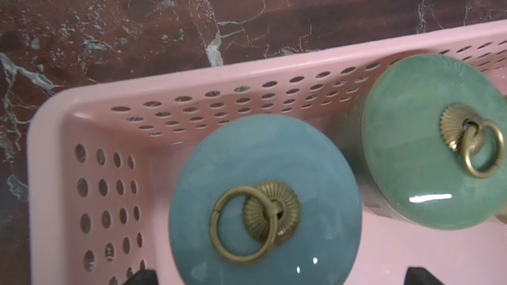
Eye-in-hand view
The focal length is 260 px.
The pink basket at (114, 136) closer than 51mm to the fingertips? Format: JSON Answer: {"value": false}
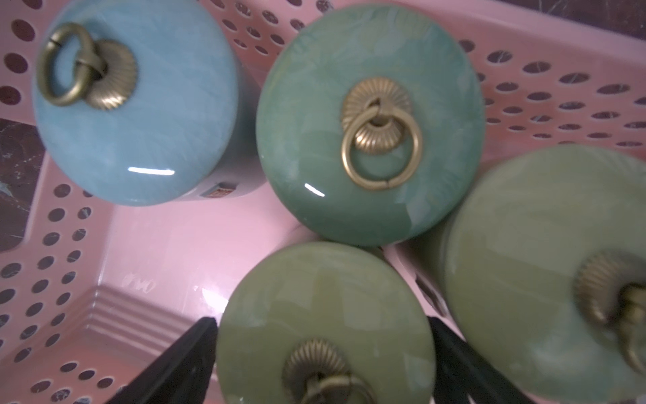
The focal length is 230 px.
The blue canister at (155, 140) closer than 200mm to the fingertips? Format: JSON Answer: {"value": true}
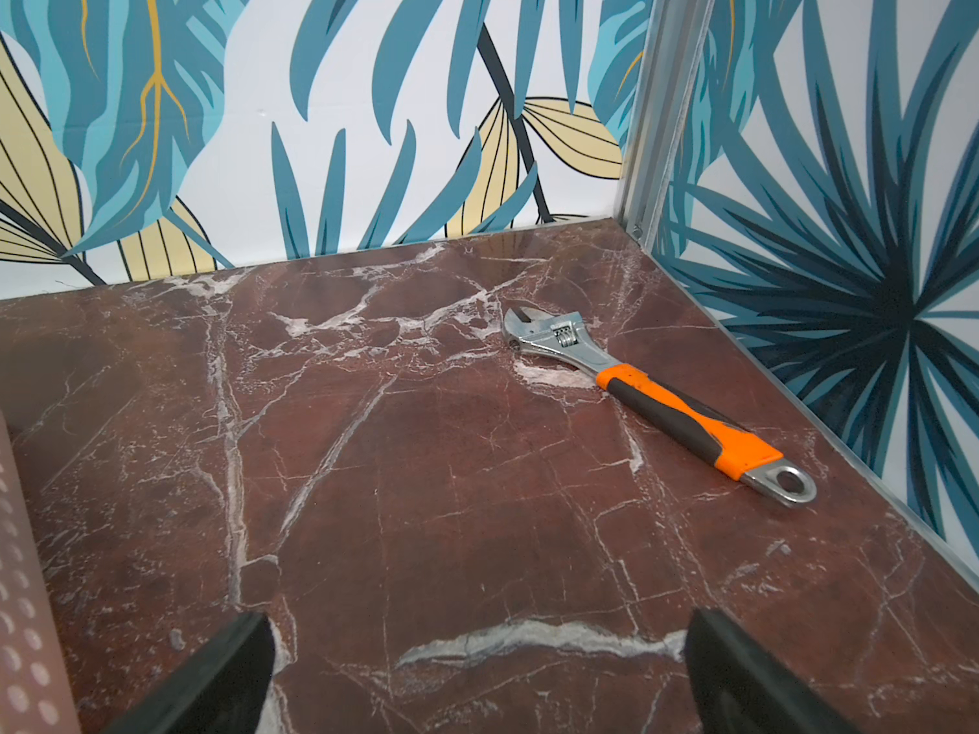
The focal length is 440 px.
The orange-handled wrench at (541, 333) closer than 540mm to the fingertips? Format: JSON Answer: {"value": true}
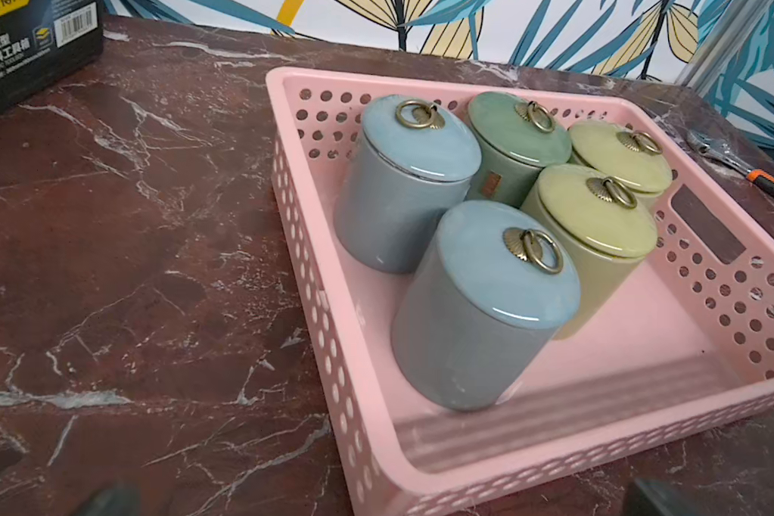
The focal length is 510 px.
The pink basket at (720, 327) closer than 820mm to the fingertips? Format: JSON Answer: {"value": true}
